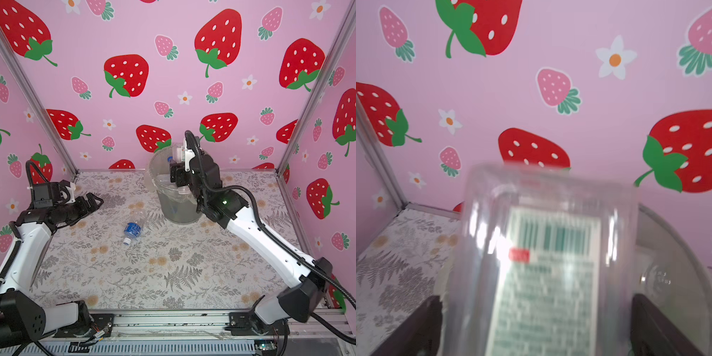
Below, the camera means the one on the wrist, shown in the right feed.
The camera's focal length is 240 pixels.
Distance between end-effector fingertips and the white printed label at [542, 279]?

~0.020 m

